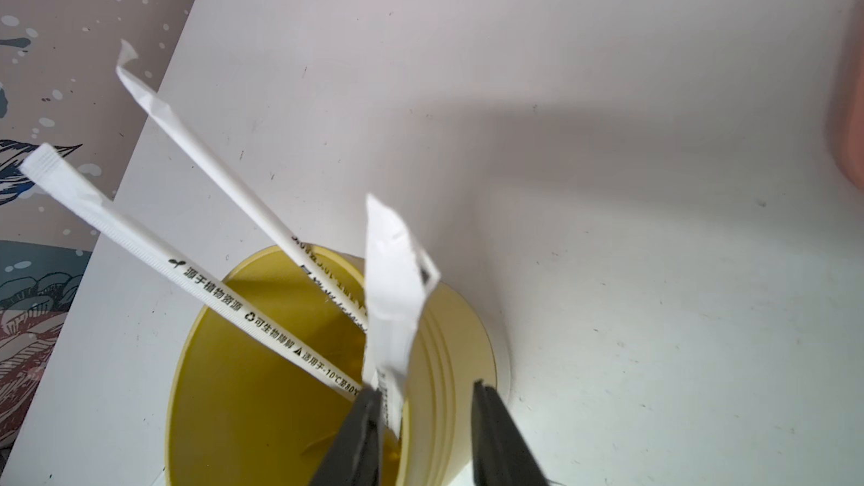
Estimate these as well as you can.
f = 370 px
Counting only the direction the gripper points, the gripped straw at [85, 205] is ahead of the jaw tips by 2 inches.
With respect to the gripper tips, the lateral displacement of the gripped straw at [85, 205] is 5 inches left.
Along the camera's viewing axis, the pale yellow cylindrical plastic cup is 7 inches out.
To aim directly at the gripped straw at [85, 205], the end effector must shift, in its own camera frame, up.
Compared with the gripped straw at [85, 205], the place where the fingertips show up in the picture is lower.
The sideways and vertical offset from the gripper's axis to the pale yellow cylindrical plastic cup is 3 inches left and 3 inches down.
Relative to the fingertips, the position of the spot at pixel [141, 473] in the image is lower.
